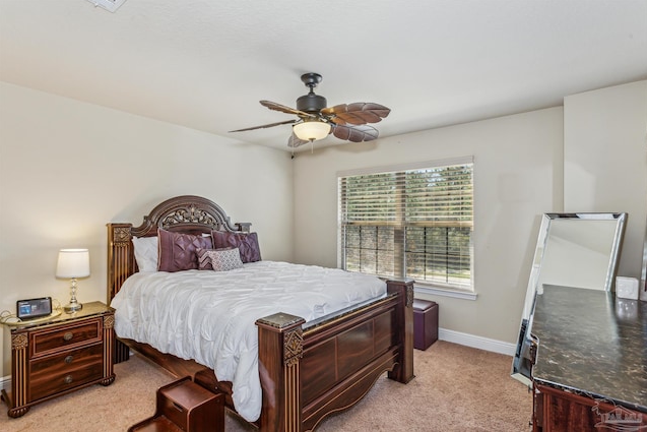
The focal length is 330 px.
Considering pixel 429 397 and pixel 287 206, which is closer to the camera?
pixel 429 397

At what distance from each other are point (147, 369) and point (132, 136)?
2441 millimetres

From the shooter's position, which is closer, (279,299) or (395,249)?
(279,299)

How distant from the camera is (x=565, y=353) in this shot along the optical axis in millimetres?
1186

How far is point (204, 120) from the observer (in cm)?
379

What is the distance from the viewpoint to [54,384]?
2.61m

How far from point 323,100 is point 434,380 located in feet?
8.59

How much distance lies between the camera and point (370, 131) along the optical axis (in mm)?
2952

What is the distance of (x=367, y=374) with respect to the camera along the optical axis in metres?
2.48

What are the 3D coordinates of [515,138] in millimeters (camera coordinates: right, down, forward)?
(2071, -832, 3520)

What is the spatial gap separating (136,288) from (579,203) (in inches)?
161

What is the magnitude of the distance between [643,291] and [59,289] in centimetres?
473

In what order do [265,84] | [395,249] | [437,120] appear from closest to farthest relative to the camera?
[265,84] → [437,120] → [395,249]

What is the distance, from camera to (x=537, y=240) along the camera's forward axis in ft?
10.6

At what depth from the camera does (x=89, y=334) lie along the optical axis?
2818mm

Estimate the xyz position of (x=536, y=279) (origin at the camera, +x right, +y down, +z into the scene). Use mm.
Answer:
(1966, 580, 3006)

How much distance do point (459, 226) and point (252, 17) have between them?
3118mm

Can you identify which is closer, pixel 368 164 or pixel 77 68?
pixel 77 68

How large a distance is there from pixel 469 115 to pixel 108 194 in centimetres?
396

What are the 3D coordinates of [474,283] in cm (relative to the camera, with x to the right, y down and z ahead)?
(176, 78, 379)

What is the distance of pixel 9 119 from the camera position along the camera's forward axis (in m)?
2.82

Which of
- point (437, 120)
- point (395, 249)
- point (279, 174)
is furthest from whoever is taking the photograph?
point (279, 174)

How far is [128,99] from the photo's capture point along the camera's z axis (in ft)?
10.3
